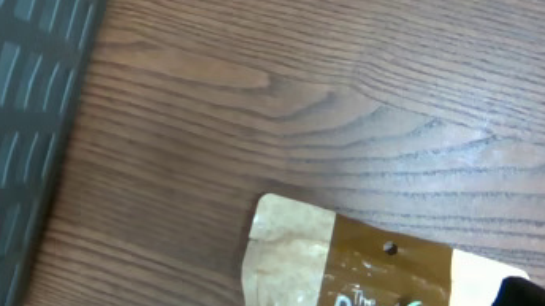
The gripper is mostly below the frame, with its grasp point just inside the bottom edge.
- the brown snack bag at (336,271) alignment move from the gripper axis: right by 54 mm, then down by 119 mm
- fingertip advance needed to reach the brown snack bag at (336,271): 138 mm
